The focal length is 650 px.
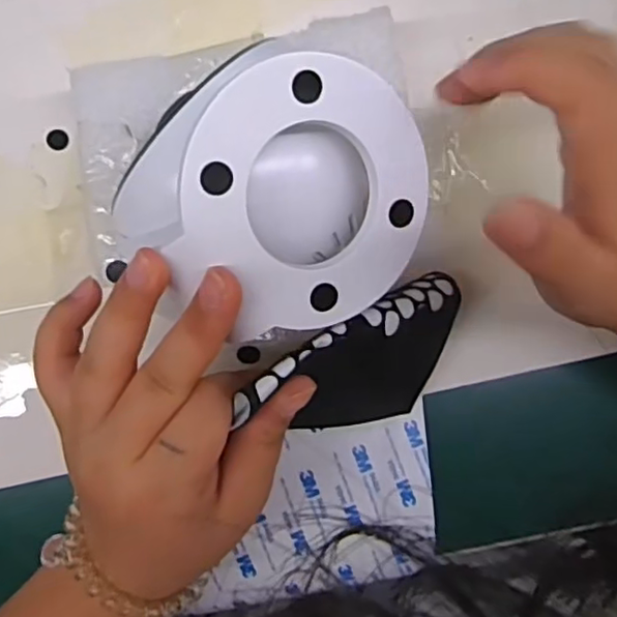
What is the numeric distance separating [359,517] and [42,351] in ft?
0.541

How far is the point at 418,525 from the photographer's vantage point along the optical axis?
1.018 ft

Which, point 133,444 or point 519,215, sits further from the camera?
point 133,444

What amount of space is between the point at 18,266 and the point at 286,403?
178 millimetres

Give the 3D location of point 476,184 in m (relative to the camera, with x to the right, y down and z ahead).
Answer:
(0.083, -0.061, 0.323)

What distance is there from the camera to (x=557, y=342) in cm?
31.7

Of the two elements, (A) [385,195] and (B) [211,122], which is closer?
(B) [211,122]

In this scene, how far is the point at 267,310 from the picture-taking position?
213 mm

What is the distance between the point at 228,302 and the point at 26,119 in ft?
0.640

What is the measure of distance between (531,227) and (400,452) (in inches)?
6.17

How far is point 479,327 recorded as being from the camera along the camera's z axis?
0.325 meters

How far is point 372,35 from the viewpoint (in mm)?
290

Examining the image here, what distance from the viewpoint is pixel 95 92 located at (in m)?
0.289

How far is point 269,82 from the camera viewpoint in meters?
0.194

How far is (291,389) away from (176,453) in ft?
0.142

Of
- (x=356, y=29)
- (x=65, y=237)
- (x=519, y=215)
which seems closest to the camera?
(x=519, y=215)

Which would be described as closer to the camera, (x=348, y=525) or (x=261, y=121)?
(x=261, y=121)

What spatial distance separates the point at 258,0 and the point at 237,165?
165 mm

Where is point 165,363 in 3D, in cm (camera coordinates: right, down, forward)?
(-4.5, 1.7, 20.6)

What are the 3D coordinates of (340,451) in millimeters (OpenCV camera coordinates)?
(15, 68, 311)

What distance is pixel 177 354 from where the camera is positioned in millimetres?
205

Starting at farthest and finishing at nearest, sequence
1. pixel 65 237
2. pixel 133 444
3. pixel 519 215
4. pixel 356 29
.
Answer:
pixel 65 237
pixel 356 29
pixel 133 444
pixel 519 215

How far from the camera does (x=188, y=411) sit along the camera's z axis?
209mm
